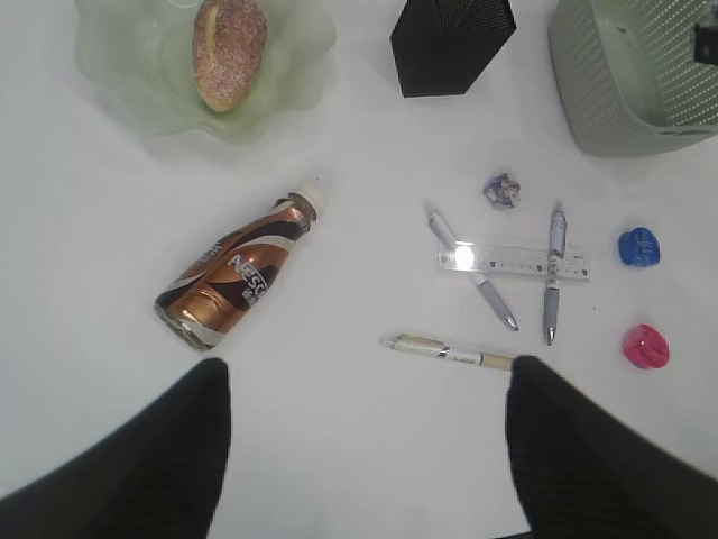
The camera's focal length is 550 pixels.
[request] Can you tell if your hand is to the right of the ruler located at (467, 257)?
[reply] No.
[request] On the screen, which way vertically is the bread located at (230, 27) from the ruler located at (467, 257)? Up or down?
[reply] Up.
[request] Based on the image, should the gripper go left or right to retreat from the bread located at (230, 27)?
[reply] Right.
